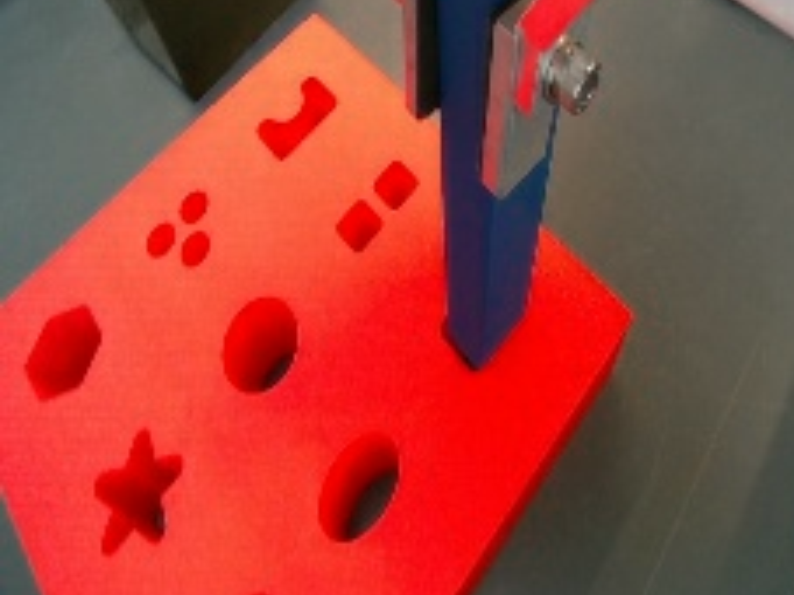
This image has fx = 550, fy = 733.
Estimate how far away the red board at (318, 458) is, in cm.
24.3
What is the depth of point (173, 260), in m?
0.271
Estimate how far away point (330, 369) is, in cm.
24.2
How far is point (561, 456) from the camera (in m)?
0.267
